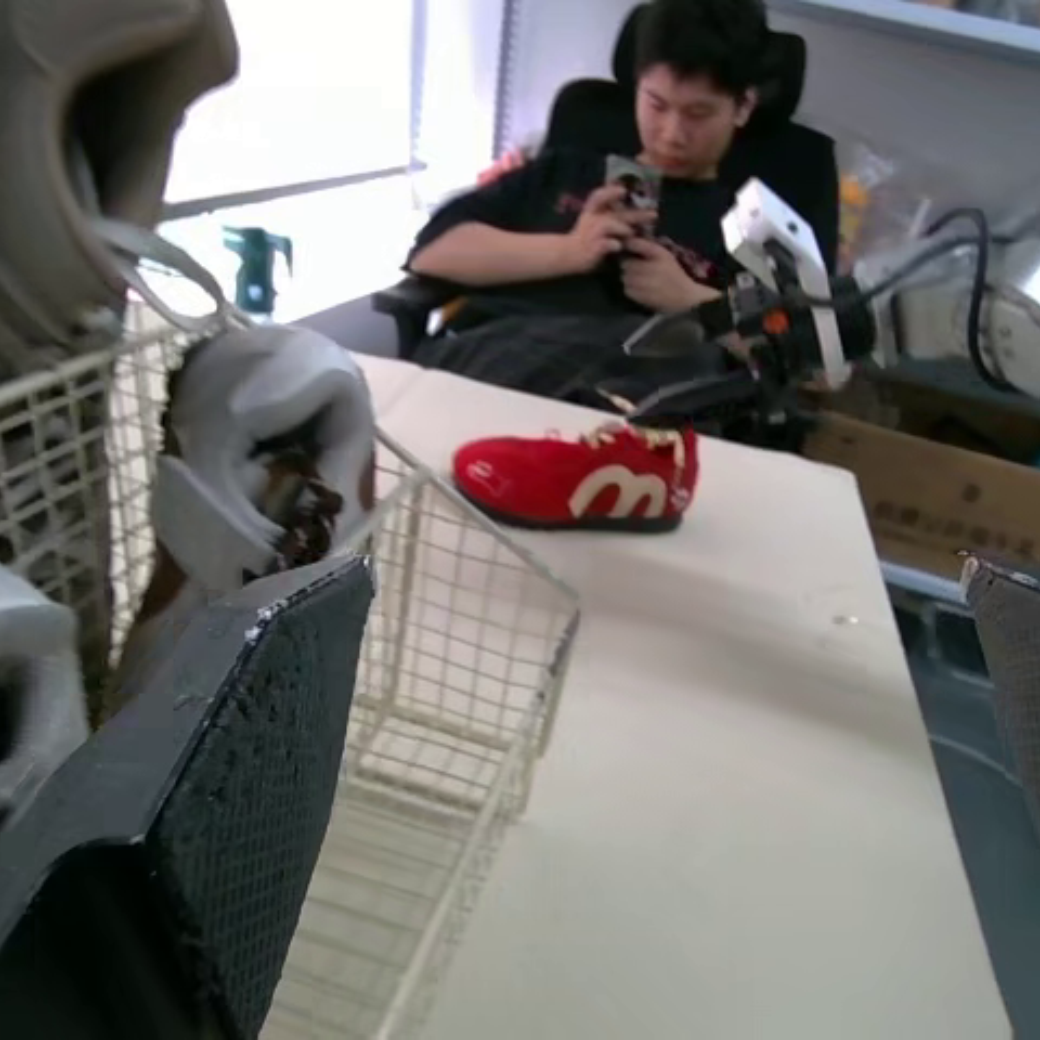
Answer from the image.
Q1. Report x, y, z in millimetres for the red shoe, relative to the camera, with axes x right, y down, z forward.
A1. (21, -24, 556)

